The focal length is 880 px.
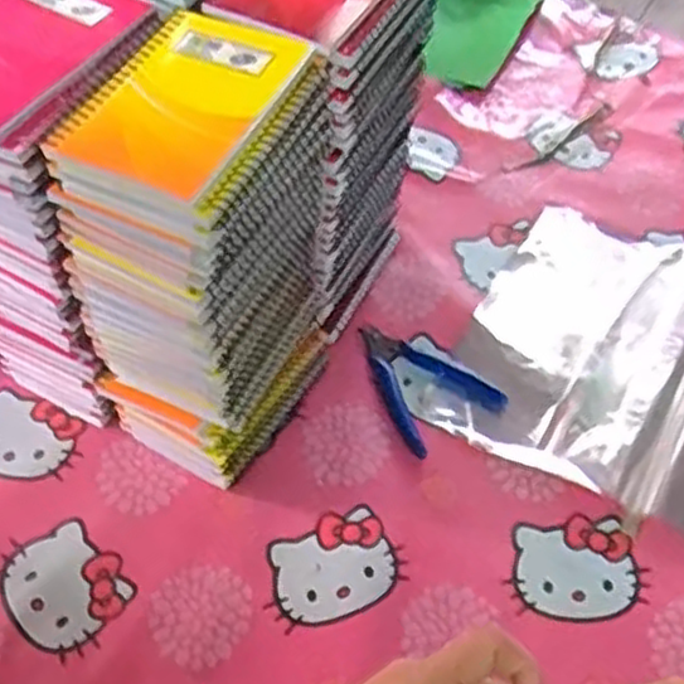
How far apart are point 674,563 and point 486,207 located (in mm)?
337

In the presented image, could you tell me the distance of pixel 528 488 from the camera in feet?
2.01

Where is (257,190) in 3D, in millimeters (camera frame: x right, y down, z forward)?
(-42, -74, 439)

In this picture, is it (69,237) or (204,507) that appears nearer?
(69,237)

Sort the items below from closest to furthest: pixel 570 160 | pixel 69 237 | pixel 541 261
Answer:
pixel 69 237 → pixel 541 261 → pixel 570 160

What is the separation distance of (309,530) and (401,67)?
30.3cm

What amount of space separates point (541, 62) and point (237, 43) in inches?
20.94

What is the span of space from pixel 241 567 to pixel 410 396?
0.598ft

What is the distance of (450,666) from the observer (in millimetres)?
375

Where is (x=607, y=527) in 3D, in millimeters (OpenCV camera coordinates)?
(179, 125, 596)

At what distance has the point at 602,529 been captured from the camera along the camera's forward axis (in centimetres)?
59.6

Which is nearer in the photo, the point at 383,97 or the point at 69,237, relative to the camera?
the point at 69,237

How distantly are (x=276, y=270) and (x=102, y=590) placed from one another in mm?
231

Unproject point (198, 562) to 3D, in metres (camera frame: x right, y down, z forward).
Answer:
(-0.093, 0.143, 0.558)

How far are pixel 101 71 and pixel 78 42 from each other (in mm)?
31

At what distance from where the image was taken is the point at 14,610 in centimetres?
52.9

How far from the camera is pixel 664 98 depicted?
879 millimetres

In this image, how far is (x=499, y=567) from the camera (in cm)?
57.2

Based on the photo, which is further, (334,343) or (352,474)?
(334,343)

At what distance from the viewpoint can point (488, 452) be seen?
629mm

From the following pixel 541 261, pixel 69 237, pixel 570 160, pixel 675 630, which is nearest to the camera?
pixel 69 237

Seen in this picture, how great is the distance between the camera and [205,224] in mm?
402

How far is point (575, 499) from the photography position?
607 millimetres
